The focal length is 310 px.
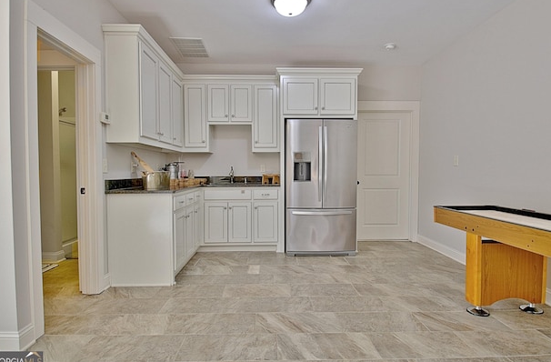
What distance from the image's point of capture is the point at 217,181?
4.56 meters

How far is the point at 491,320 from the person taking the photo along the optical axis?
7.13 ft

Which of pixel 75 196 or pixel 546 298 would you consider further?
pixel 75 196

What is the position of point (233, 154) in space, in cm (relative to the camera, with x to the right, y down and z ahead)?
(-63, -40, 456)

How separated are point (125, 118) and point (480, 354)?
3168mm

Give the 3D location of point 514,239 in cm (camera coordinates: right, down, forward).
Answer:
(141, 35, 180)

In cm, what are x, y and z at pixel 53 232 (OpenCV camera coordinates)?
(-258, 59, 356)

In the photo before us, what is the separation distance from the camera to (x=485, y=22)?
3.12 meters

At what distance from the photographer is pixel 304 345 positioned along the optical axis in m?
1.88

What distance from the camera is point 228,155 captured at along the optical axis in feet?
15.0

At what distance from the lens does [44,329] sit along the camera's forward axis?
79.5 inches

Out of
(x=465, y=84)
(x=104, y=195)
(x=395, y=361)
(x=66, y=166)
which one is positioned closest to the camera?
(x=395, y=361)

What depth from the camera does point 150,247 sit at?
9.23ft

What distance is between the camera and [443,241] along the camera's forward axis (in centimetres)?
387

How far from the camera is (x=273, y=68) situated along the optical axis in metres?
4.43

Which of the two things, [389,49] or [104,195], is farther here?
[389,49]

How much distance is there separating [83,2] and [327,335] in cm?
311

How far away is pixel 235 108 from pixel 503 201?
324 centimetres

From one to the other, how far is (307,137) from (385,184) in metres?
1.60

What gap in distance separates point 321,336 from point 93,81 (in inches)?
105

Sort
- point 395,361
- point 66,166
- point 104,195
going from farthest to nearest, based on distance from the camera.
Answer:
point 66,166 → point 104,195 → point 395,361

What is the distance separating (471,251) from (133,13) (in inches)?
147

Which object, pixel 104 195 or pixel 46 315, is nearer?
pixel 46 315
